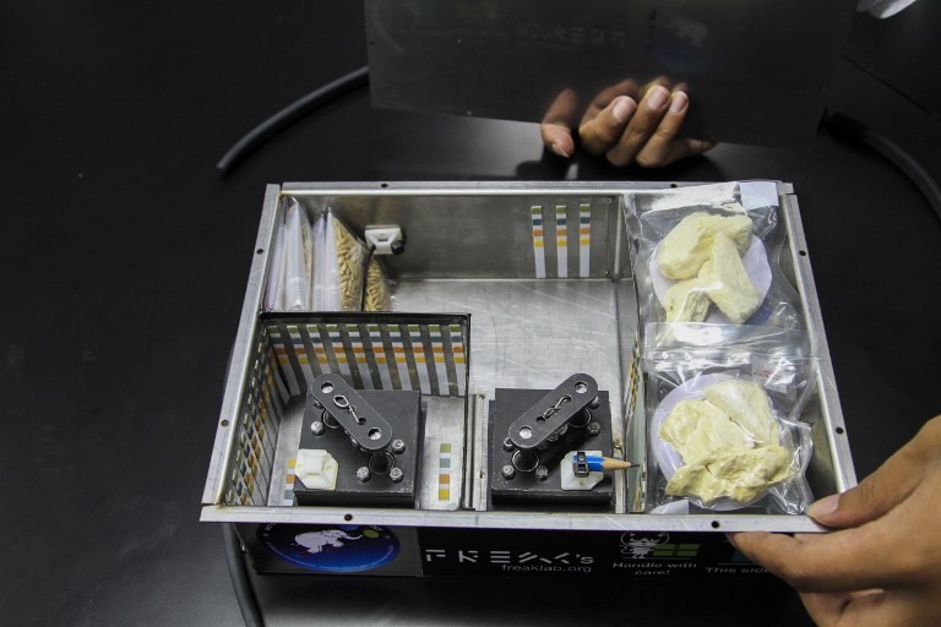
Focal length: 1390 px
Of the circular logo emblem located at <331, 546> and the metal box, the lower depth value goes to the circular logo emblem.
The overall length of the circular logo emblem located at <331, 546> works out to 7.0 cm.
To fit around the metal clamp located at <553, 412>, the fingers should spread 1.9 cm.
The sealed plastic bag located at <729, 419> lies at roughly 69.9 cm from the camera.
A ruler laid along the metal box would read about 33.8 cm.
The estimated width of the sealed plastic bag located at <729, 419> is 9.4 cm.
